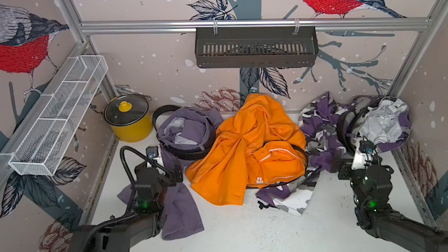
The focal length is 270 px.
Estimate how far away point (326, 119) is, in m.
1.163
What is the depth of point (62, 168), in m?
0.887
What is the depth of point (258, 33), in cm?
94.9
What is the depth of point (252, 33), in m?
0.949
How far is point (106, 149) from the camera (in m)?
1.172
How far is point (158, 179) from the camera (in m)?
0.715
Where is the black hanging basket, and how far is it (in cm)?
(226, 47), 108.2 cm
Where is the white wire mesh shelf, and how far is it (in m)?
(55, 117), 0.791 m
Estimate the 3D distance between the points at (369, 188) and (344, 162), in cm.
12.1
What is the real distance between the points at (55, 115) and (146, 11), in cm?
44.7
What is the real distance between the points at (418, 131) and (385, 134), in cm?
11.3
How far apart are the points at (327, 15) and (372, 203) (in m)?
0.640
